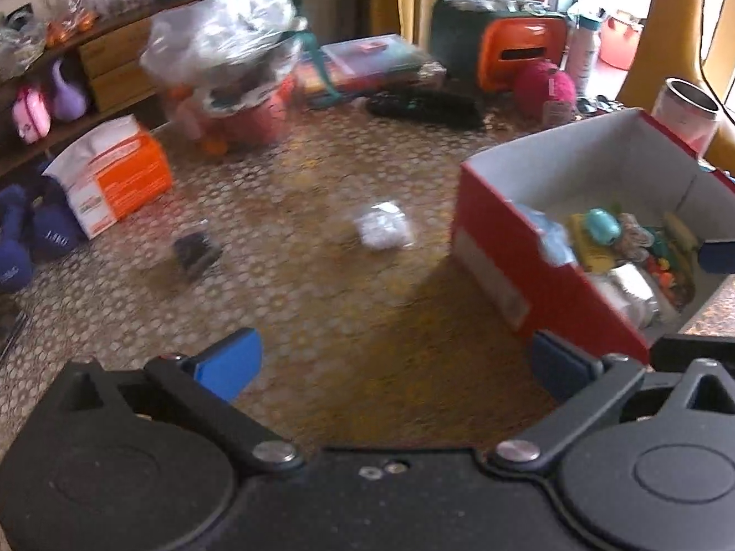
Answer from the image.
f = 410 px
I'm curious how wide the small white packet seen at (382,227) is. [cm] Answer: 5.1
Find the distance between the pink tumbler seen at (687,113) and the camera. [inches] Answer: 15.9
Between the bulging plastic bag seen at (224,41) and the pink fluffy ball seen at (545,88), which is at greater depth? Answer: pink fluffy ball
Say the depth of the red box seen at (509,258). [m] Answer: 0.309
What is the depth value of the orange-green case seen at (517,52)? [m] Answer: 0.568
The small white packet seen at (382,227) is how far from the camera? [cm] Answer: 39.3
